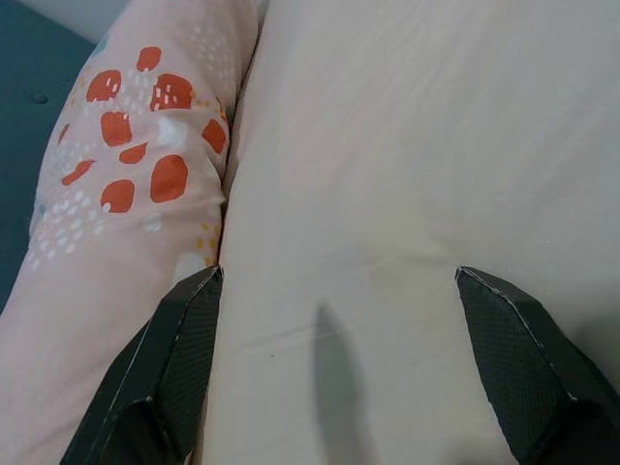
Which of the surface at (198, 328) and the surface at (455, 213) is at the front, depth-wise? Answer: the surface at (198, 328)
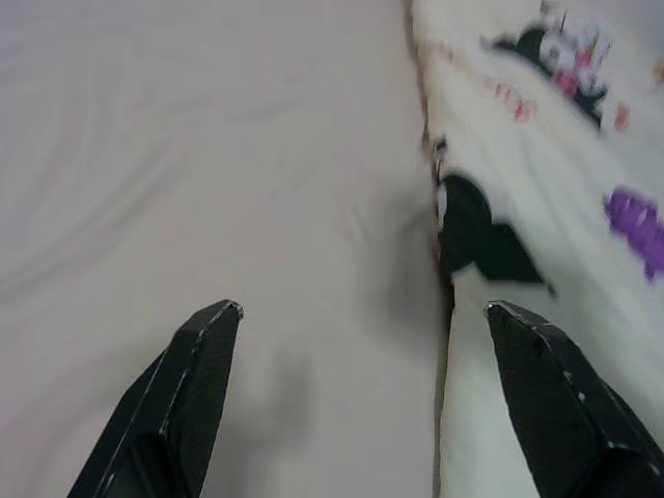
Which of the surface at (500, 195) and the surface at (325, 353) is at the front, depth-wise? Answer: the surface at (325, 353)
